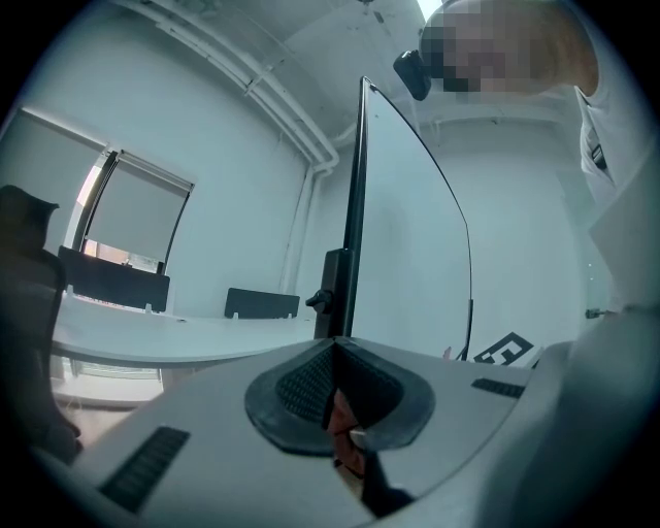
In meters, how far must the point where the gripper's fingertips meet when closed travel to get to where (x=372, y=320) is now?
0.11

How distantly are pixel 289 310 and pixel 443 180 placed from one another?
5.518 feet

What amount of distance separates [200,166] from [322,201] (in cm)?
144.8

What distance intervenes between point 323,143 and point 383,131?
1768 mm

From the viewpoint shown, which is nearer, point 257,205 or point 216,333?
point 216,333

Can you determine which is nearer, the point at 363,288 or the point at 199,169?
the point at 363,288

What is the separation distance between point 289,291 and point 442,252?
5.178 ft

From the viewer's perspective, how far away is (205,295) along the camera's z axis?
1.07 meters

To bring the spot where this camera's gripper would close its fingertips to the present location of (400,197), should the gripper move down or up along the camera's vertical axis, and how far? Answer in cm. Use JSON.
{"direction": "up", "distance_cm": 18.4}

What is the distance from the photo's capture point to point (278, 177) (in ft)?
5.36

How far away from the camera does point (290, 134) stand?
1.51m

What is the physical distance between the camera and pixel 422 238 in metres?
0.34

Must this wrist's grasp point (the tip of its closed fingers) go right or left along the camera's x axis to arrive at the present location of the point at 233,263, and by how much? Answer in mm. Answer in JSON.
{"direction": "left", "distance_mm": 893}

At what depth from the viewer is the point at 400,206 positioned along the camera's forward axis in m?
0.28

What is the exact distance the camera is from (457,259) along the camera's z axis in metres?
0.60

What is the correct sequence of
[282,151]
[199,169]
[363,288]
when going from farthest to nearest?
[282,151], [199,169], [363,288]

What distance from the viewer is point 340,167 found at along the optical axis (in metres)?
2.03

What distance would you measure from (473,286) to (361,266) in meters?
1.59

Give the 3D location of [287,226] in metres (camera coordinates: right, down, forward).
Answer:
(-0.513, -0.415, 1.756)

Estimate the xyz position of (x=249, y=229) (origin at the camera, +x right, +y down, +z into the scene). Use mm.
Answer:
(-797, -315, 1393)

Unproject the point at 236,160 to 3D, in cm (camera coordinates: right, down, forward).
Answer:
(-92.7, -99.8, 123.0)

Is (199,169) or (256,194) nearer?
(199,169)

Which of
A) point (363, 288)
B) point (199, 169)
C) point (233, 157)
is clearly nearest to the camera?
point (363, 288)

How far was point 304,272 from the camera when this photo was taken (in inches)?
72.66

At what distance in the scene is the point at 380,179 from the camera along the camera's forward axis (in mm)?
247

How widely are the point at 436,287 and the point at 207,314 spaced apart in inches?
60.35

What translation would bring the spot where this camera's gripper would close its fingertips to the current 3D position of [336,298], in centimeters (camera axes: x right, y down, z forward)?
(-0.2, -1.6, 4.6)
